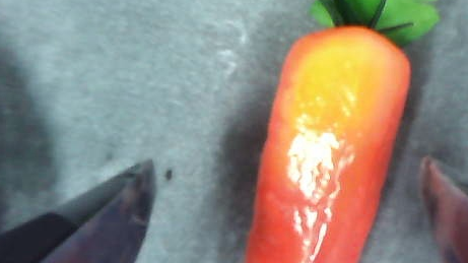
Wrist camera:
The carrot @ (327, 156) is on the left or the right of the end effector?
Right.

